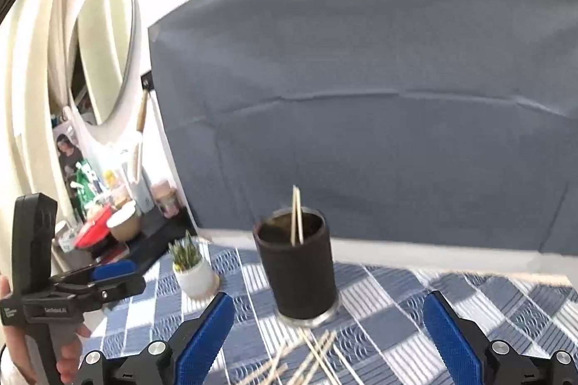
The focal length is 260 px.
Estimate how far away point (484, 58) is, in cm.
29.1
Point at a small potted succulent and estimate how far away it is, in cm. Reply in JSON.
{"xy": [197, 279], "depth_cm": 44.0}
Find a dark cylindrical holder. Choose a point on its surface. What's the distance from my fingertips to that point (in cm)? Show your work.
Where the fingertips would meet: pixel (326, 295), depth ≈ 12.9 cm
Dark cylindrical holder: pixel (299, 270), depth ≈ 33.7 cm
Ahead = object depth - fingertip depth = 33.7 - 12.9 = 20.8 cm
Right of the fingertips ≈ -3.5 cm
Down from the fingertips ≈ 2.4 cm
Straight-line distance = sqrt(ahead^2 + right^2 + down^2) = sqrt(20.8^2 + (-3.5)^2 + 2.4^2) = 21.2 cm
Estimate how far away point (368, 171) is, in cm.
47.0
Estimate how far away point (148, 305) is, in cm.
45.0
